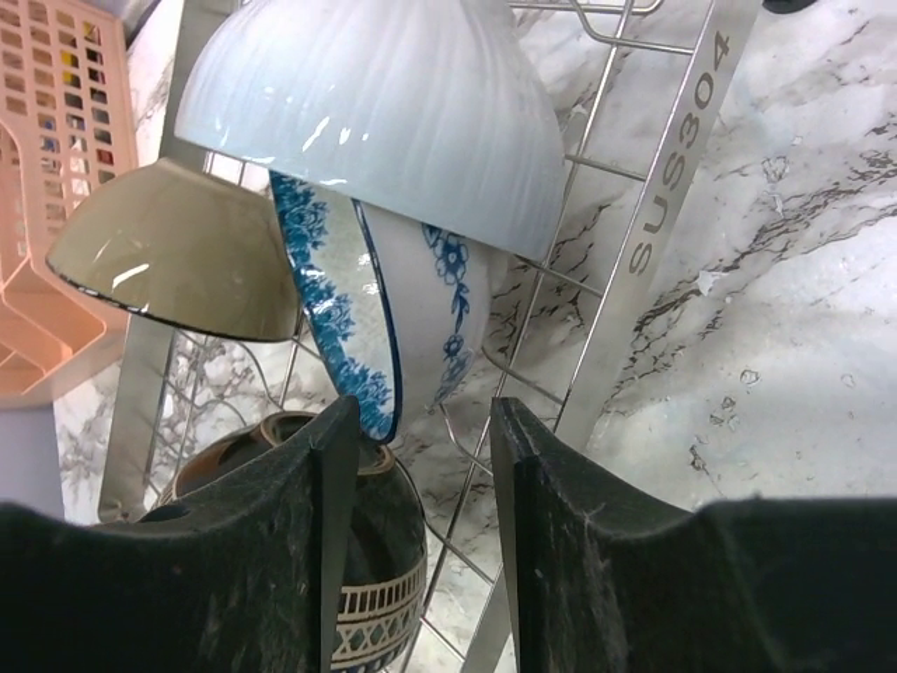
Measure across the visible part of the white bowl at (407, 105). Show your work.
Real span ≈ 9.3 cm
Edges: (219, 28), (563, 146)
Apparent span = sqrt((563 - 219)^2 + (146 - 28)^2) = 364 px
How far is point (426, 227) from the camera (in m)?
0.132
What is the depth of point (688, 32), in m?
0.205
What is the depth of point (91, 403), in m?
0.577
